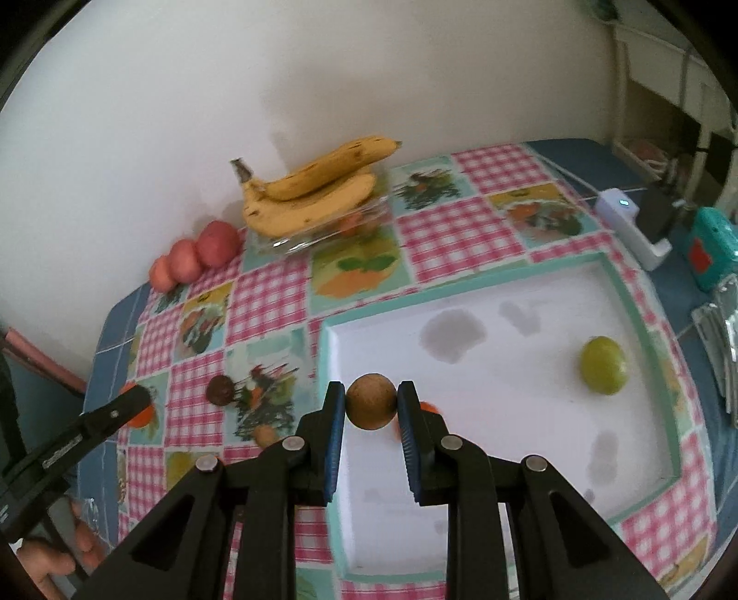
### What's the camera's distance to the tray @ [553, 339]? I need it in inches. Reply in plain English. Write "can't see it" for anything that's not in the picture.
The tray @ [553, 339] has a depth from the camera of 8.4in.

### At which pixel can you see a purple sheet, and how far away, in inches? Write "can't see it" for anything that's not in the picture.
can't see it

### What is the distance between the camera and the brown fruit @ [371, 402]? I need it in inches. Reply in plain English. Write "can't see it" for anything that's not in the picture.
The distance from the camera to the brown fruit @ [371, 402] is 4.3in.

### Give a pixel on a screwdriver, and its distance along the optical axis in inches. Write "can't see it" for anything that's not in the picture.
can't see it

